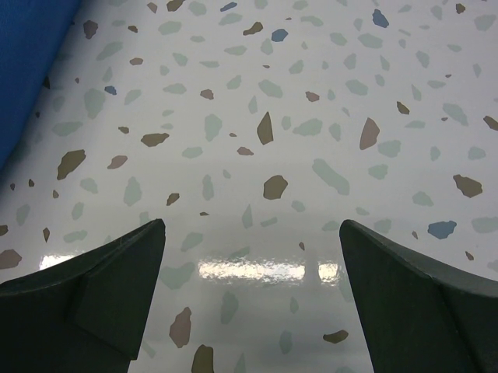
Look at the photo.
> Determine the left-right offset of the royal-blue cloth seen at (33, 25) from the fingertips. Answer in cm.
14.0cm left.
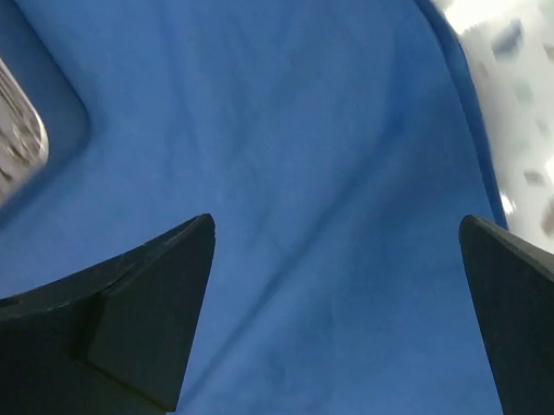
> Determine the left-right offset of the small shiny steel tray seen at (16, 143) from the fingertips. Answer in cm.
23.9cm left.
